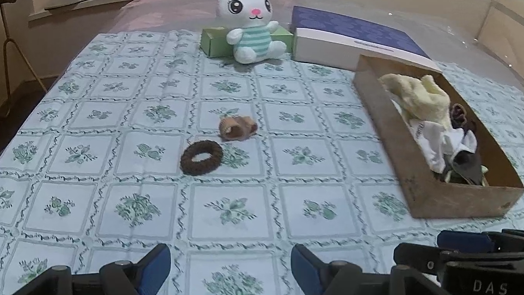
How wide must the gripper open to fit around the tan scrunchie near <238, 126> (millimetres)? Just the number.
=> 34
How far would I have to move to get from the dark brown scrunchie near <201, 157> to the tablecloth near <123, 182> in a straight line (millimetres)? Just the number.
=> 100
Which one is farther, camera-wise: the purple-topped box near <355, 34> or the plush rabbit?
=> purple-topped box
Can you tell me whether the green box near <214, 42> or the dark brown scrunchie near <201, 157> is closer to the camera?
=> dark brown scrunchie
